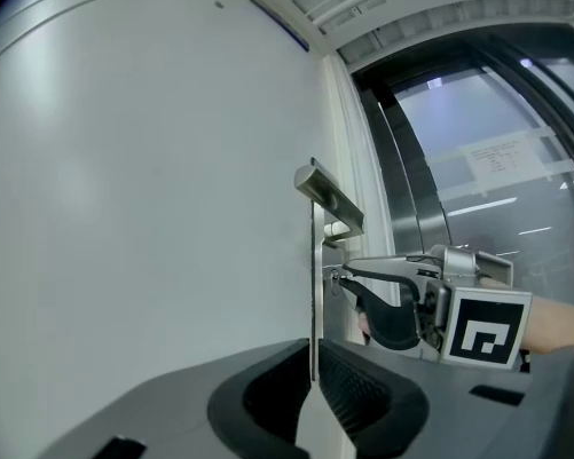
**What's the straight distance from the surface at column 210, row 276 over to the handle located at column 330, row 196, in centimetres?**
12.7 centimetres

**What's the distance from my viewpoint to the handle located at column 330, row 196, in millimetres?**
162 millimetres

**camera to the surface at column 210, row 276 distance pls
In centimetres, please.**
13.0 centimetres

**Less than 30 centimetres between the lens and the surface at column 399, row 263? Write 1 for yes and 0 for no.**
1

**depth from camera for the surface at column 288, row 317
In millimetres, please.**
168 millimetres

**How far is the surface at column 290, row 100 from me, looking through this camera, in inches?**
12.0 inches

